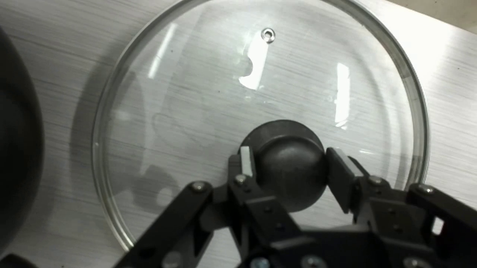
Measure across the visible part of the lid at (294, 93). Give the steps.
Actual size ≈ 23.9 cm
Edge pixels: (93, 138), (412, 68)
Size in the image = √((412 − 93)² + (138 − 68)²) = 327 px
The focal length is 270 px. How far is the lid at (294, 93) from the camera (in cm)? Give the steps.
Distance from the camera = focal length × actual size ÷ size in the image = 270 × 23.9 ÷ 327 = 19.7 cm
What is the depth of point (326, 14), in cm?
21.4
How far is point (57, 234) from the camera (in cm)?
21.6
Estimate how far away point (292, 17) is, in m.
0.212
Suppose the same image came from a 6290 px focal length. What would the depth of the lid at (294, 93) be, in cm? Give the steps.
Distance from the camera = focal length × actual size ÷ size in the image = 6290 × 23.9 ÷ 327 = 459.7 cm
